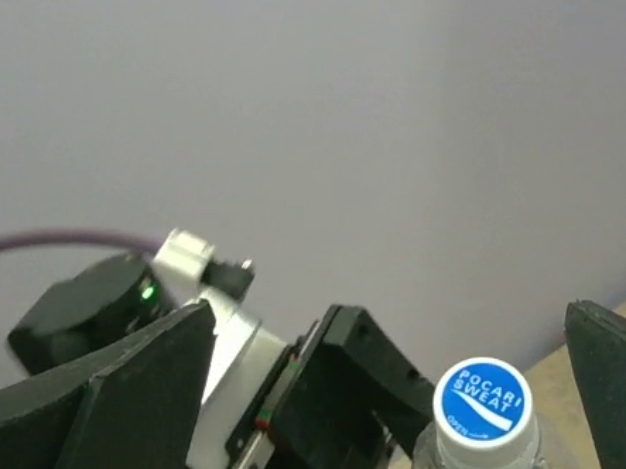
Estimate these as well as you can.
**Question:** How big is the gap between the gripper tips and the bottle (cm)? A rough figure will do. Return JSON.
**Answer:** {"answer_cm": 7}

